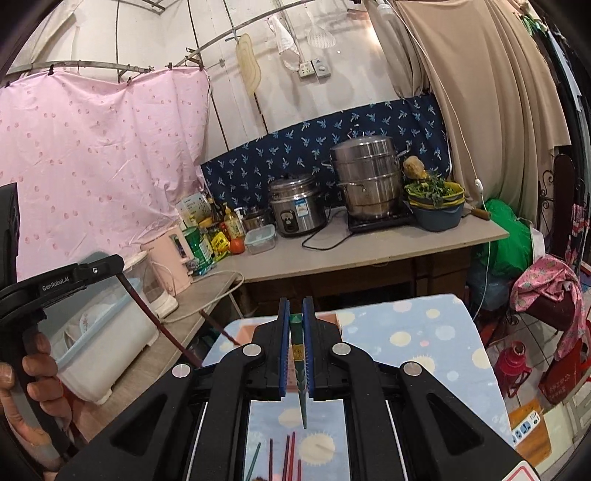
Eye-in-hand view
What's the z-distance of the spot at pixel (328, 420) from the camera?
It's roughly 0.319m from the lens.

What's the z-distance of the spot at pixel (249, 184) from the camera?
It's roughly 1.329m from the lens.

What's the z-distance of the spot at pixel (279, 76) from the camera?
It's roughly 1.080m from the lens.

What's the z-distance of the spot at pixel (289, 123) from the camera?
It's roughly 1.209m from the lens.

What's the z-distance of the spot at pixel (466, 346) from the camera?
It's roughly 0.340m from the lens.

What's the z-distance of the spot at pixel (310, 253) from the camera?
It's roughly 0.892m from the lens.

